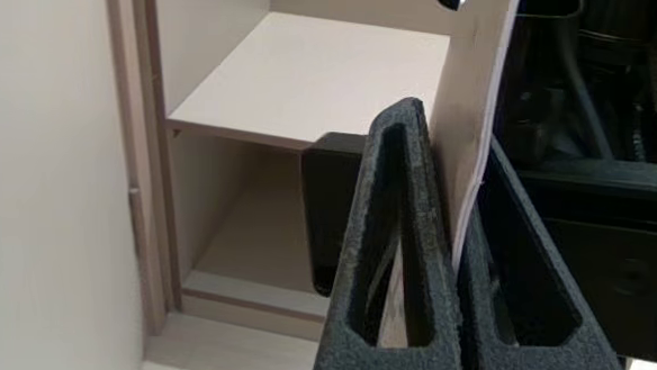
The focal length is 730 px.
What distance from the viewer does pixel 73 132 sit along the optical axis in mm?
890

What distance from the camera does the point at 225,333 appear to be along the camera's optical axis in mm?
1336

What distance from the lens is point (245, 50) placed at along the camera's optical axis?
134.9 cm

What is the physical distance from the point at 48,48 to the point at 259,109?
435 mm

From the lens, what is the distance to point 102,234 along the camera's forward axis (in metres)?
1.020

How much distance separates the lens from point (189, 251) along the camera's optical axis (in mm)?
1322

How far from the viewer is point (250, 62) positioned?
131.3 cm

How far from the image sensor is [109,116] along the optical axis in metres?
1.013

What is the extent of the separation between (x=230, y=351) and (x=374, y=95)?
20.12 inches

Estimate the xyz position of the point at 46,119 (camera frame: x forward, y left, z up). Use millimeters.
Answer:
(803, 300, 71)

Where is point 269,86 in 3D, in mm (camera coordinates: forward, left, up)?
(1256, 99, 169)

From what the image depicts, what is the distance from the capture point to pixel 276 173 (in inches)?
63.17

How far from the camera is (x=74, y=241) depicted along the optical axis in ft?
2.978

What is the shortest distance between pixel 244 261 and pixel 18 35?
0.737 meters

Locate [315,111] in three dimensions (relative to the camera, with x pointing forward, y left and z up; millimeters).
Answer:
(1208, 20, 121)
